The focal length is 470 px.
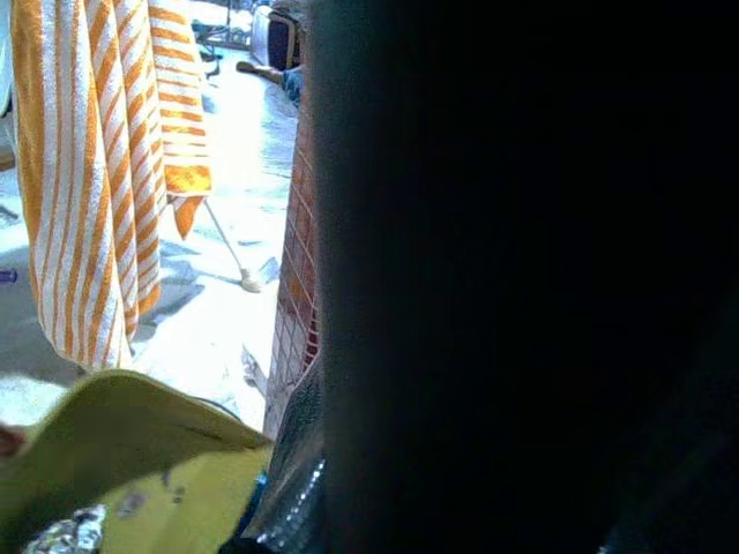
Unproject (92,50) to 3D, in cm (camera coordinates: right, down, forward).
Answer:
(-46.4, -36.3, 77.0)

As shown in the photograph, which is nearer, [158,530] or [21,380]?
[158,530]

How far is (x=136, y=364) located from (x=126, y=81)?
0.615m

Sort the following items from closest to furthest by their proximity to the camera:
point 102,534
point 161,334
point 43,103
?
point 102,534
point 43,103
point 161,334

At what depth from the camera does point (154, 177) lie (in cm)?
96.0

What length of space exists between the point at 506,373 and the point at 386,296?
0.020 metres

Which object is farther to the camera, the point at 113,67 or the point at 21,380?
the point at 21,380

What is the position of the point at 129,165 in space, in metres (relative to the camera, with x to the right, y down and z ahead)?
(-0.467, -0.200, 0.894)

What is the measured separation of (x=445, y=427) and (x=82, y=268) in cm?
98.5

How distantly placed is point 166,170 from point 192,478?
65.7 cm

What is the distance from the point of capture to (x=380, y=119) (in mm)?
59

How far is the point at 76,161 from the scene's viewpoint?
0.807 metres

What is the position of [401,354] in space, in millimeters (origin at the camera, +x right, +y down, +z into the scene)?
(4, 12, 67)

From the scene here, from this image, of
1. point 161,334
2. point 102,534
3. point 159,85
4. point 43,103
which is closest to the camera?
point 102,534

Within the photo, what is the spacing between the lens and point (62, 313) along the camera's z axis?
917 millimetres

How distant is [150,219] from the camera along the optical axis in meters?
0.986

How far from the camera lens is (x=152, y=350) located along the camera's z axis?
1.117 m

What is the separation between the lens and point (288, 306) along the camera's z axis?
0.696 m

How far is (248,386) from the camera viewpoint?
1.081 meters

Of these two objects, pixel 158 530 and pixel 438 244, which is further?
pixel 158 530

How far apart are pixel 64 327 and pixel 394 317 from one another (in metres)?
1.069

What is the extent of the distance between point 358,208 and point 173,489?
0.663 meters

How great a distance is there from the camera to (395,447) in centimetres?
7.1
